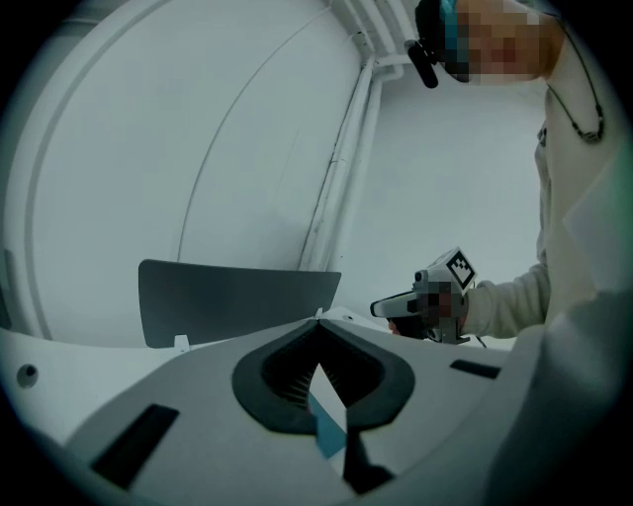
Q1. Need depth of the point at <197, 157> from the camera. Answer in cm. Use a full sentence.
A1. The distance between the lens and the point at <197, 157> is 30.9 centimeters.

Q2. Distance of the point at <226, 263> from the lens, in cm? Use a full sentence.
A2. Seen from the camera, the point at <226, 263> lies at a depth of 46.5 centimeters.

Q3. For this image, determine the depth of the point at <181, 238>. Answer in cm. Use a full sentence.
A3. The distance between the lens and the point at <181, 238> is 33.7 centimeters.

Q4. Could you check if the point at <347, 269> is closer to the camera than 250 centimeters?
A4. yes

